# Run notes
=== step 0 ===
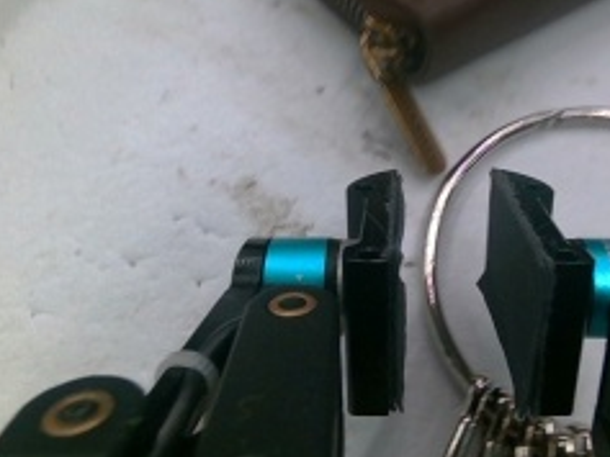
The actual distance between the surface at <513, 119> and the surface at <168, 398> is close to 0.11m.
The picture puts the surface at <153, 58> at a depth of 0.15m.
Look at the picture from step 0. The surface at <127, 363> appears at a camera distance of 0.12m.
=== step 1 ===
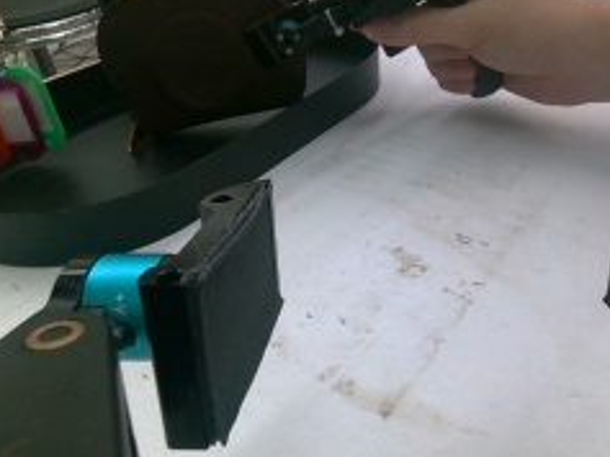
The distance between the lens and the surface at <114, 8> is 0.31m.
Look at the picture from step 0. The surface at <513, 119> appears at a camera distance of 0.13m.
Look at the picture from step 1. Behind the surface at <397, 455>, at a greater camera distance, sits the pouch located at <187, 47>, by 0.14m.
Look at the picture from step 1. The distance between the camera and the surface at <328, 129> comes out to 0.36m.
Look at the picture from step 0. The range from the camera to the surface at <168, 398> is 0.07m.
